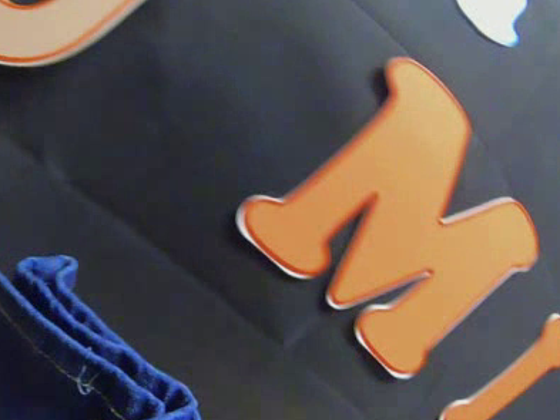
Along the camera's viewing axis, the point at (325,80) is 445 mm out.
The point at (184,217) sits 436 mm from the camera.
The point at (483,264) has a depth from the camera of 570 mm.
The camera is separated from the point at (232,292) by 482 mm.
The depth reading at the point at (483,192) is 545 mm.
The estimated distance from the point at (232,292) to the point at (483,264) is 344 mm.
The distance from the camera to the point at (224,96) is 414 mm.
